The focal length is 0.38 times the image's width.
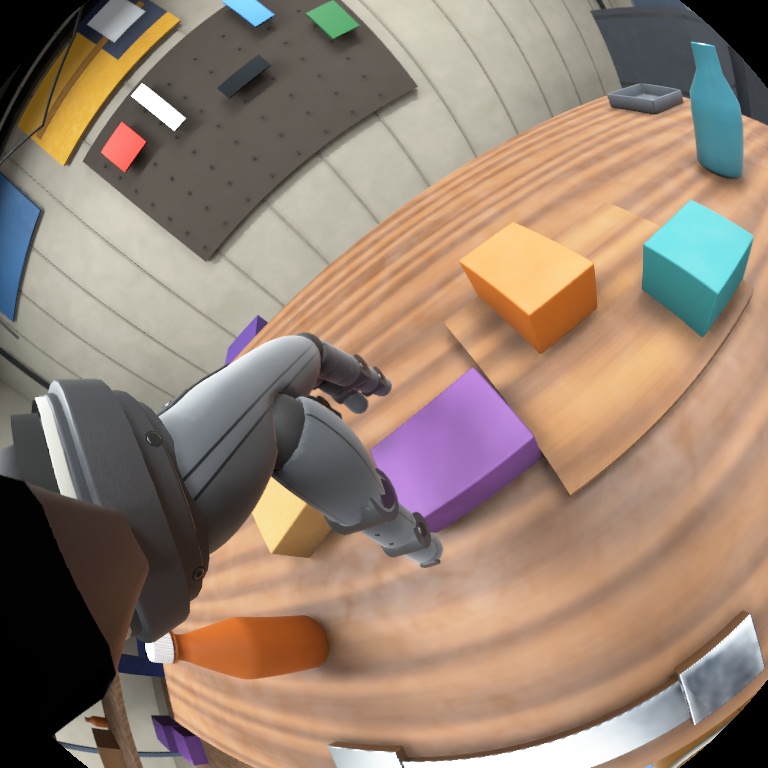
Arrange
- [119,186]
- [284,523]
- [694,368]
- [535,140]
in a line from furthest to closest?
[119,186]
[535,140]
[284,523]
[694,368]

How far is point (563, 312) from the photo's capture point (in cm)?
18.2

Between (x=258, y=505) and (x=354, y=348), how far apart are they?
0.743ft

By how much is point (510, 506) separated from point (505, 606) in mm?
74

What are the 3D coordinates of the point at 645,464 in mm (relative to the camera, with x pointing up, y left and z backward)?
(-54, -176, -135)

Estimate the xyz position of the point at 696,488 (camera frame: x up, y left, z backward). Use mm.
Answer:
(-68, -205, -102)

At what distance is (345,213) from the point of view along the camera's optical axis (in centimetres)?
227.6

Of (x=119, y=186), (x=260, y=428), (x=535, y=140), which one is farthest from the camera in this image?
(x=119, y=186)

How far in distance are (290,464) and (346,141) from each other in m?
2.684

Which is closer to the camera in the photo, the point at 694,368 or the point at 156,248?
the point at 694,368

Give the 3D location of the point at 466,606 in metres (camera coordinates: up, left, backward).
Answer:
(-0.159, -0.059, -0.161)

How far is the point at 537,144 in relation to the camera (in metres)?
0.391

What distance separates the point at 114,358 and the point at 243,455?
3784mm

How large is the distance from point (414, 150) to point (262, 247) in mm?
1617

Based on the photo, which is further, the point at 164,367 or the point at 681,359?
the point at 164,367

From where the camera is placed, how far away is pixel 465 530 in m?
0.193

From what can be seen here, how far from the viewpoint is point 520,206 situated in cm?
32.9

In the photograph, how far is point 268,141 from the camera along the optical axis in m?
1.594

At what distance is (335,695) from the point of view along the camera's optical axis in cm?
15.7

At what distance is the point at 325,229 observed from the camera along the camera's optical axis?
2327mm

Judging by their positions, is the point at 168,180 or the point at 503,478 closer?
the point at 503,478

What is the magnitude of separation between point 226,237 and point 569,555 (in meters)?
2.807

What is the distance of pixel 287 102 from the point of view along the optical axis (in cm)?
140.3
